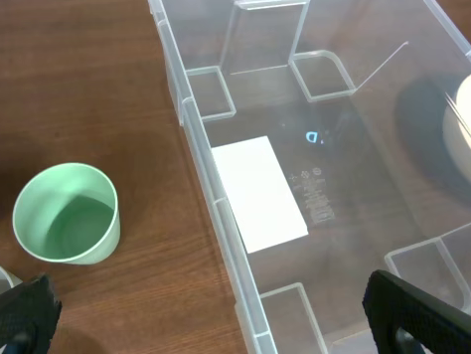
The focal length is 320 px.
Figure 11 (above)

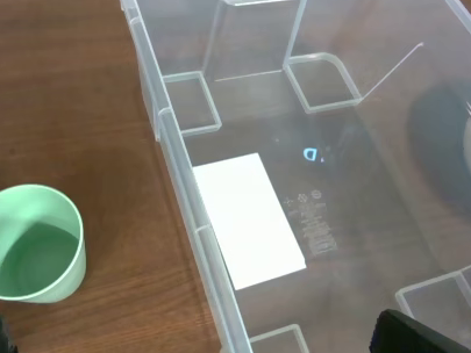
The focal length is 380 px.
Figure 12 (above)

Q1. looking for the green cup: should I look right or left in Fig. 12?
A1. left

